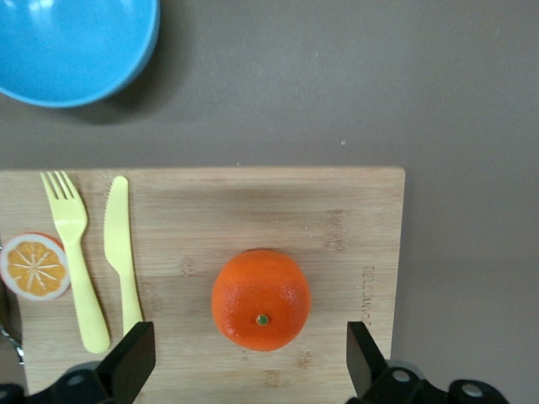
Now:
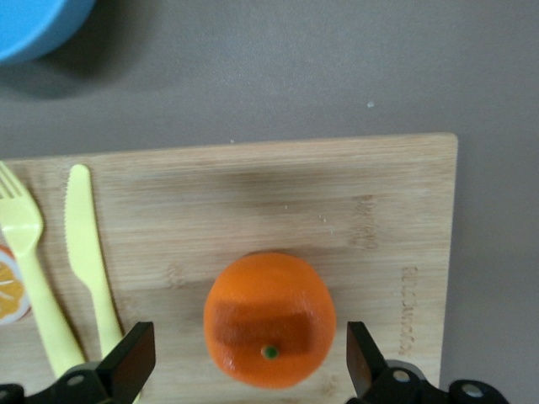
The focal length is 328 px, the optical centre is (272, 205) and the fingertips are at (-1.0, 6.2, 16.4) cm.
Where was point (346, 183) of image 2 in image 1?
[323, 200]
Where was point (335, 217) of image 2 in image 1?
[314, 225]
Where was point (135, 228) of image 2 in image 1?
[159, 227]
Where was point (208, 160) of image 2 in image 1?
[220, 178]
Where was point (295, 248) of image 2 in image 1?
[282, 248]
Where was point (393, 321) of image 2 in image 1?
[355, 309]
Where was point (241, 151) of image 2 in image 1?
[245, 172]
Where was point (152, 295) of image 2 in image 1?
[167, 281]
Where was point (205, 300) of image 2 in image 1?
[211, 284]
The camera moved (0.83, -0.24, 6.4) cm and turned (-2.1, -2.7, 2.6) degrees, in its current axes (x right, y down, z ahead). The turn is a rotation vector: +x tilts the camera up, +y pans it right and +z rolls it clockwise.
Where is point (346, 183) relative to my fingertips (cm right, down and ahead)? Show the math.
Match in image 1: (323, 200)
Lens distortion: small
Without the rotation = (323, 200) rotated by (2.1, 2.7, -2.6) degrees = (338, 185)
Shift in x = 338 - 346 = -8 px, too small to triangulate
Depth ~ 19.9 cm
Right of the camera = (x - centre x) * depth / focal length = (346 - 272) * 19.9 / 328 = 4.5 cm
Down from the camera = (y - centre y) * depth / focal length = (183 - 205) * 19.9 / 328 = -1.3 cm
From the fingertips = (right, down, depth) - fingertips = (4.5, -1.3, 19.9) - (-1.0, 6.2, 16.4) = (5.5, -7.5, 3.5) cm
Would the fingertips close on that exact spot? no
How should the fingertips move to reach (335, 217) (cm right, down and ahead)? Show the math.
Match in image 1: (314, 225)
Lens distortion: small
Without the rotation = (314, 225) rotated by (2.1, 2.7, -2.6) degrees = (330, 211)
Shift in y = 211 - 217 = -6 px, too small to triangulate
Depth ~ 20.3 cm
Right of the camera = (x - centre x) * depth / focal length = (335 - 272) * 20.3 / 328 = 3.9 cm
Down from the camera = (y - centre y) * depth / focal length = (217 - 205) * 20.3 / 328 = 0.7 cm
From the fingertips = (right, down, depth) - fingertips = (3.9, 0.7, 20.3) - (-1.0, 6.2, 16.4) = (4.9, -5.5, 3.9) cm
Would the fingertips close on that exact spot? no
